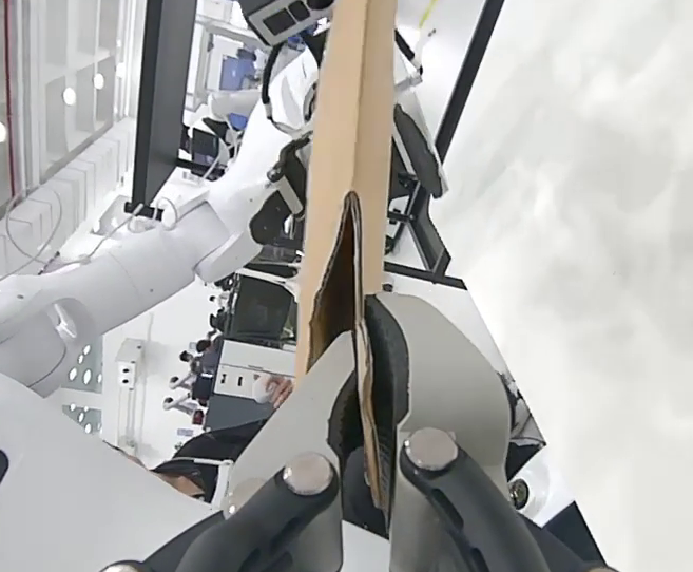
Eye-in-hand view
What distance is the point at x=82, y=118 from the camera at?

5.621 metres.

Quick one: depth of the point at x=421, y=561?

Close to 0.082 metres.

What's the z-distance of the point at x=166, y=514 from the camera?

The depth is 0.437 metres.

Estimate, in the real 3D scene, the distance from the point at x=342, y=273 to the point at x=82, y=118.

Around 6.432 metres.

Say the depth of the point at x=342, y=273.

Looks like 0.124 metres.

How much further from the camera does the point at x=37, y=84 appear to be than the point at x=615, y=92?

Something like 4.546 metres.

